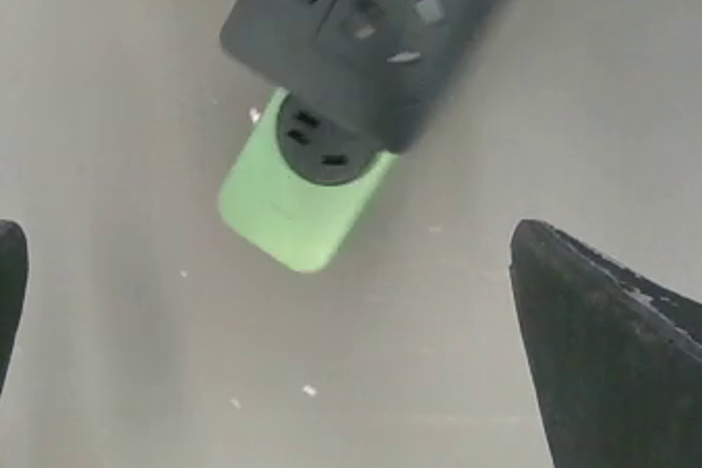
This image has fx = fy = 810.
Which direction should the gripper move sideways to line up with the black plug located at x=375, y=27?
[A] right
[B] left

A

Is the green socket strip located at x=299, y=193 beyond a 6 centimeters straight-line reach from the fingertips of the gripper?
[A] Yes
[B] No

A

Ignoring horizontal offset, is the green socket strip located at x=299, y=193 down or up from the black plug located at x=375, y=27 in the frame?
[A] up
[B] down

B

